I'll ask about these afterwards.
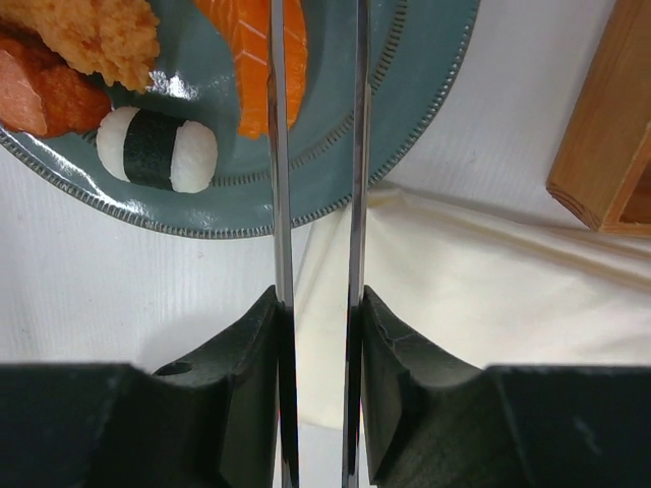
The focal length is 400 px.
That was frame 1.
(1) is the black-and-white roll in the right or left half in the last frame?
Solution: left
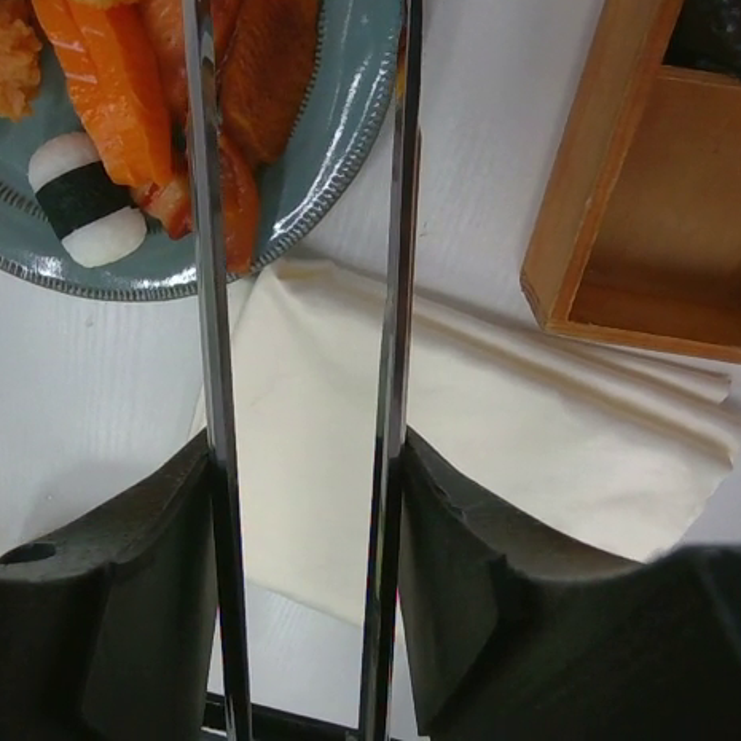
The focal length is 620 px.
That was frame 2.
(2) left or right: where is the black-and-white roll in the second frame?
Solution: left
